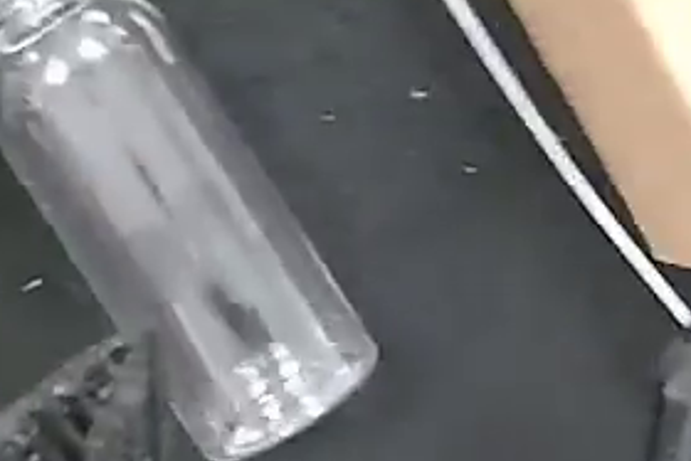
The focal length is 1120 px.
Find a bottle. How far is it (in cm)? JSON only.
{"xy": [159, 210], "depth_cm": 21.0}
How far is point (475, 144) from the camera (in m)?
0.253
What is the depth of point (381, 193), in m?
0.250
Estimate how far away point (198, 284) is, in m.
0.211
